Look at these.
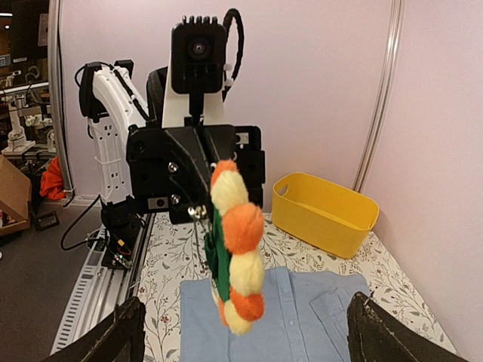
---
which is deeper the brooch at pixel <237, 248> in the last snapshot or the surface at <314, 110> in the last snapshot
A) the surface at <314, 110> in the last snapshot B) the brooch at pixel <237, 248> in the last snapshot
A
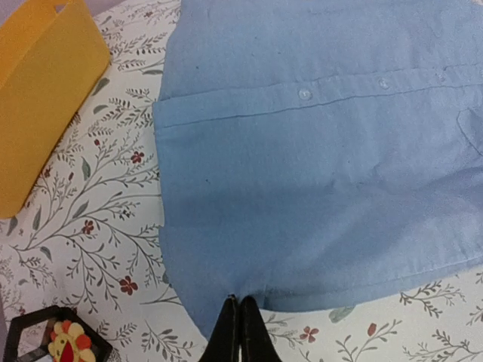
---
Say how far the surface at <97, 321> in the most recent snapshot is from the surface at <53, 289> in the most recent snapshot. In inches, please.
3 inches
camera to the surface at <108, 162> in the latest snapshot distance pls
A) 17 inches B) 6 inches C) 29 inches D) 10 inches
D
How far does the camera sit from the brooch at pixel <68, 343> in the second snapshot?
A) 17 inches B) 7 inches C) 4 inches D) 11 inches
B
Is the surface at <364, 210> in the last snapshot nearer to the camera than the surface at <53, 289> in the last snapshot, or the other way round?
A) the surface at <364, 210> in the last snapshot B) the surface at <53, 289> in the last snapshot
A
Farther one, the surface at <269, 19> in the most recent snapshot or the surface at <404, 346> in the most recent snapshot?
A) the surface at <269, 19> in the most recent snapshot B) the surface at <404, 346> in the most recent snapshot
A
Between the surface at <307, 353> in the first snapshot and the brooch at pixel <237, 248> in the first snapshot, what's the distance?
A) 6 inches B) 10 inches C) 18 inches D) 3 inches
C
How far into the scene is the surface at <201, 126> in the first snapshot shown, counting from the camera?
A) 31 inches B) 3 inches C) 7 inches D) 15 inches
C
